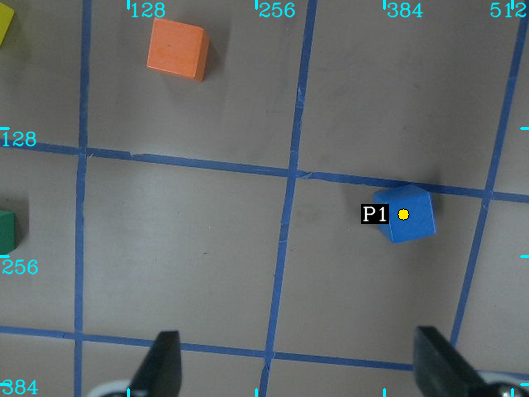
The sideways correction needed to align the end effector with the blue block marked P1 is 13.5 cm to the right.
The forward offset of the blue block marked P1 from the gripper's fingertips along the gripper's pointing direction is 25.7 cm.
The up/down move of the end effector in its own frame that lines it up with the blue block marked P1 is 1.2 cm up.
